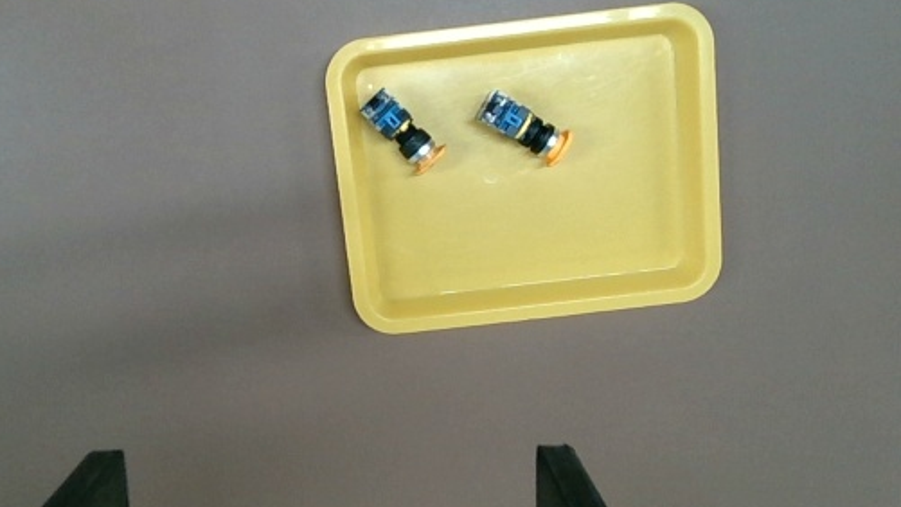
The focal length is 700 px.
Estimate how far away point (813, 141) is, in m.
0.628
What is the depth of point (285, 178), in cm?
64.0
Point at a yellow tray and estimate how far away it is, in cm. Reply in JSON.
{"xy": [500, 238], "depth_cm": 64.7}
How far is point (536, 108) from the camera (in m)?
0.626
